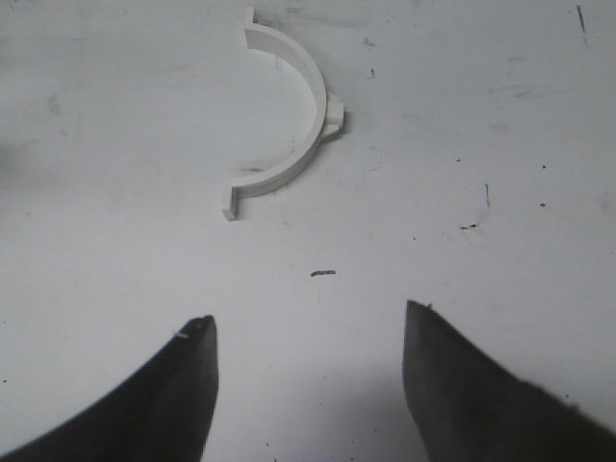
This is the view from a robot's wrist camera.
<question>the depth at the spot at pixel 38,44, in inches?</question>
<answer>13.9 inches.</answer>
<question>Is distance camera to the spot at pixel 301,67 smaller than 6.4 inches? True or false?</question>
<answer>False.</answer>
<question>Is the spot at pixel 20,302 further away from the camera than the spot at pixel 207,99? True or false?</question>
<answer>False.</answer>
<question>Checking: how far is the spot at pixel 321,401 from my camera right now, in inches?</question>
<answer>10.8 inches.</answer>
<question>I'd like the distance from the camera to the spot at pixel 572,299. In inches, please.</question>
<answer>11.5 inches.</answer>
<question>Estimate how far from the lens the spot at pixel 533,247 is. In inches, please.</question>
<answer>11.9 inches.</answer>
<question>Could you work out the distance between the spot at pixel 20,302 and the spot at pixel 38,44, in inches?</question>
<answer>7.5 inches.</answer>
